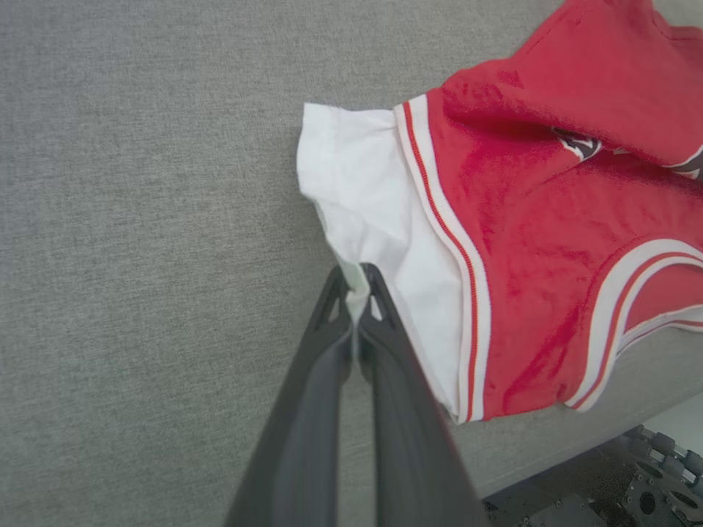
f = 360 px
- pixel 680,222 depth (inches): 9.4
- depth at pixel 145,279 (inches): 5.8
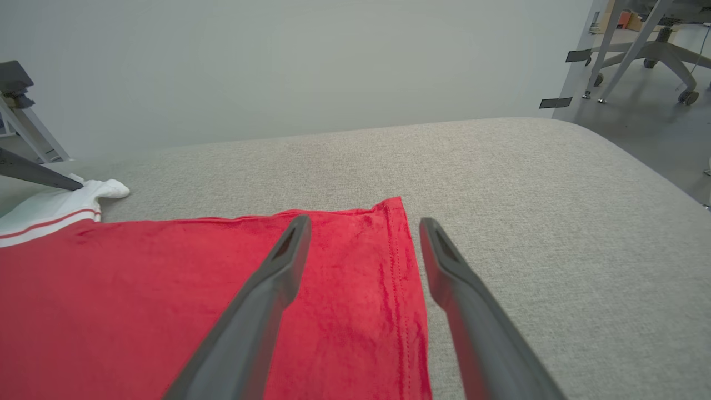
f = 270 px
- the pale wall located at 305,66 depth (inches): 20.7
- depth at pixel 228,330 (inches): 2.4
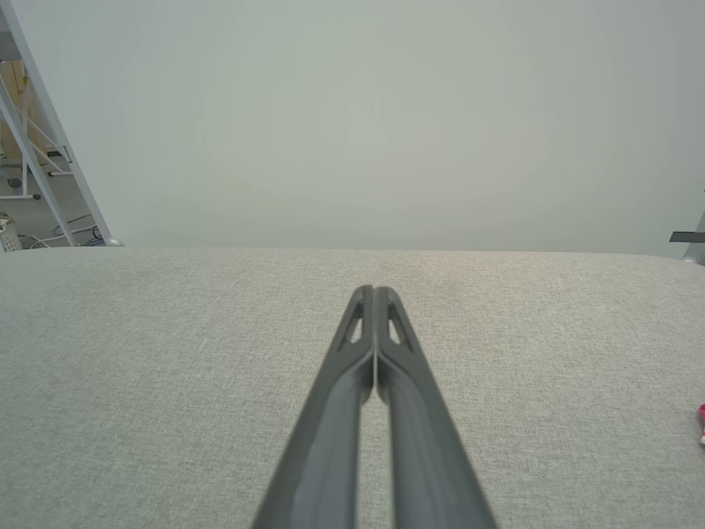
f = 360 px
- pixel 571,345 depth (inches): 11.1
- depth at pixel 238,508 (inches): 7.9
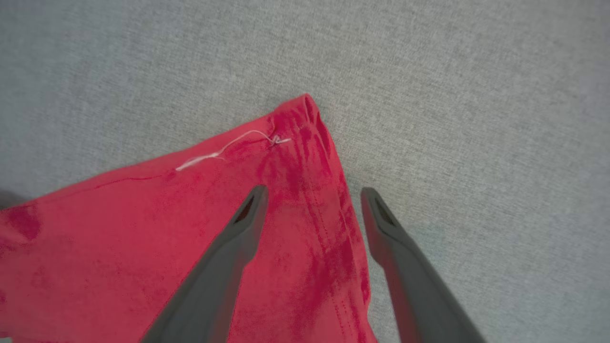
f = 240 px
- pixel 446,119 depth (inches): 5.1
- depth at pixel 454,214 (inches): 5.4
